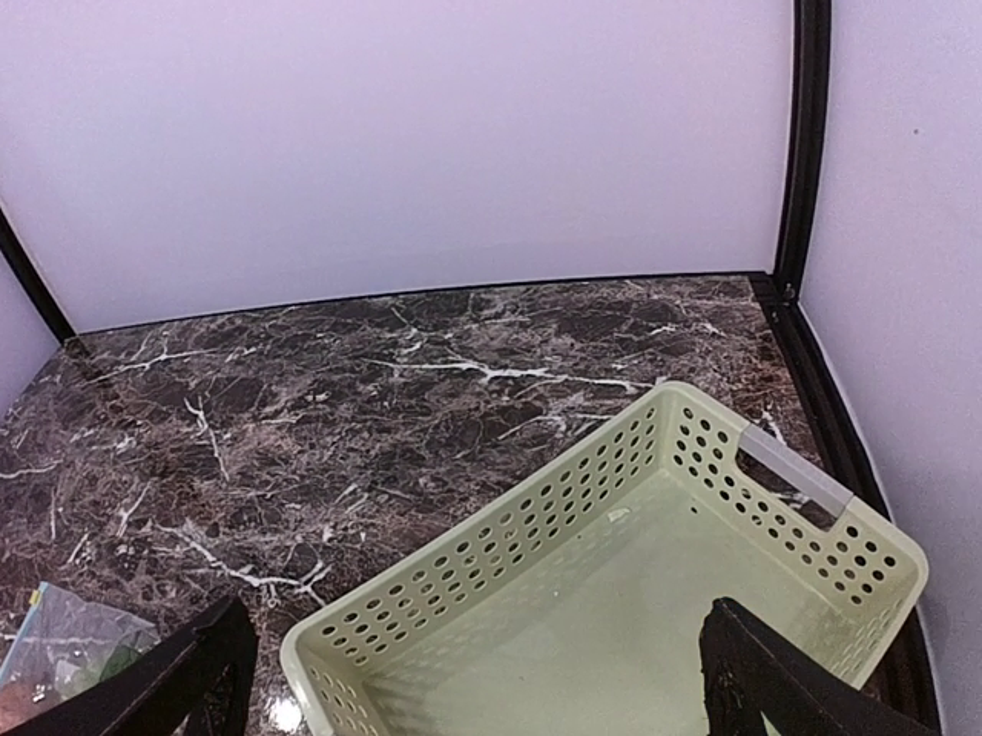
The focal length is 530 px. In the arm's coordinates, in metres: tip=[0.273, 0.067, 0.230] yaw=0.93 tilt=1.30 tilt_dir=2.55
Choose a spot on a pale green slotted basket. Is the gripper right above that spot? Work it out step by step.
Pale green slotted basket: at (550, 614)
Where the gripper would land: below the picture
Error right in the picture ~ 0.008 m
Error up in the picture ~ 0.092 m
Picture right, in the arm's axes = (cos(yaw), sin(yaw)) = (cos(0.93), sin(0.93)) = (0.598, 0.802)
Picture up, in the arm's axes = (-sin(yaw), cos(yaw)) = (-0.802, 0.598)
Move = error right * picture right + error up * picture up = 0.008 * (0.598, 0.802) + 0.092 * (-0.802, 0.598) = (-0.069, 0.061) m
Goal = tip + move = (0.273, 0.067) + (-0.069, 0.061) = (0.204, 0.128) m
Distance to move = sqrt((-0.069)**2 + 0.061**2) = 0.092 m
Lined up (within 0.02 m)? 0.092 >= 0.02, so no
